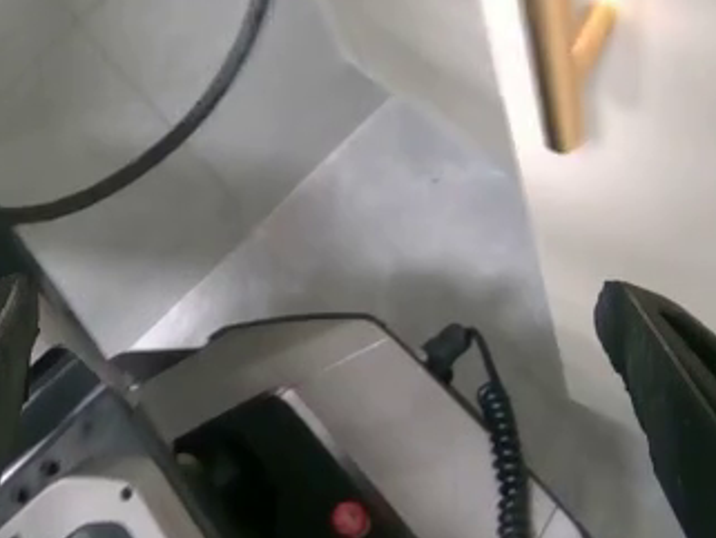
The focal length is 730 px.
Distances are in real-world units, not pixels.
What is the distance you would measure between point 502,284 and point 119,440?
1.717 ft

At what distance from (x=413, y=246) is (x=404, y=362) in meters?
0.297

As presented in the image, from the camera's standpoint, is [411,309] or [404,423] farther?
[411,309]

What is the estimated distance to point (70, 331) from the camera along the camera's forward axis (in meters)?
0.469

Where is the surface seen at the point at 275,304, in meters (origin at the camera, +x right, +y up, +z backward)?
(-0.111, -0.048, -0.963)

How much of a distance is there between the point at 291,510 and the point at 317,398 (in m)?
0.099

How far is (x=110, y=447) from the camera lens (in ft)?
1.440

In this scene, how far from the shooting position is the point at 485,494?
59.1 centimetres

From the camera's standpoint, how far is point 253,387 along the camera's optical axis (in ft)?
2.134

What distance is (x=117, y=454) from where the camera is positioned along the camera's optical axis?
437 mm

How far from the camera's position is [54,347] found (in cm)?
44.5

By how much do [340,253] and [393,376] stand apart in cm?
34.3

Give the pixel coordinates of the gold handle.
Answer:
[554, 30]

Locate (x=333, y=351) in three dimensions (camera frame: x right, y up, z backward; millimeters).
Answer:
(-23, -75, -653)

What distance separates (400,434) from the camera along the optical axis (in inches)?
24.42

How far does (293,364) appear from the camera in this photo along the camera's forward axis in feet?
2.145

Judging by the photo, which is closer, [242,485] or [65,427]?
[65,427]

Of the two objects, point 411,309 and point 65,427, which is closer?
point 65,427
